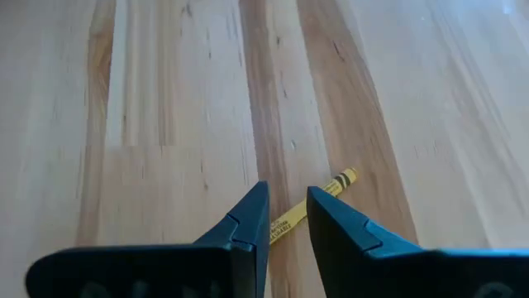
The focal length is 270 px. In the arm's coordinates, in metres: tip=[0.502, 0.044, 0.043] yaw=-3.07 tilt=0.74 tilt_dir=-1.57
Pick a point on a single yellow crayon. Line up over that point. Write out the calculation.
Single yellow crayon: pixel (292, 218)
Where the gripper would land: (283, 212)
Error right in the image ≈ 0.005 m
Error up in the image ≈ -0.003 m
Image right, in the arm's axes = (cos(yaw), sin(yaw)) = (cos(-3.07), sin(-3.07)) = (-0.997, -0.072)
Image up, in the arm's axes = (-sin(yaw), cos(yaw)) = (0.072, -0.997)
Move = error right * image right + error up * image up = 0.005 * (-0.997, -0.072) + (-0.003) * (0.072, -0.997) = (-0.005, 0.003) m
Goal = tip + move = (0.502, 0.044) + (-0.005, 0.003) = (0.497, 0.047) m
Distance to move = sqrt((-0.005)^2 + 0.003^2) = 0.006 m
Lined up to begin with (within 0.02 m)? 0.006 < 0.02, so yes
